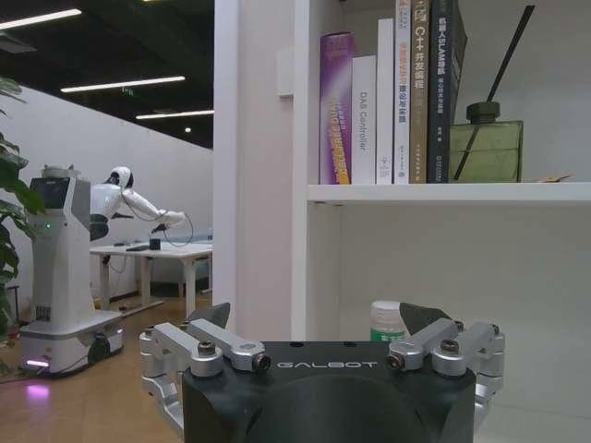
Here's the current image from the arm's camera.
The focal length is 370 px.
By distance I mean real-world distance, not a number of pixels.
distance from point 78,150 to point 315,29 is roughly 13 feet
A straight line from point 79,282 to point 19,17 would be 14 feet long.
Measured from the camera, point 79,282 is 8 feet away.
From the viewpoint of this photo, point 101,41 is 19 feet away.
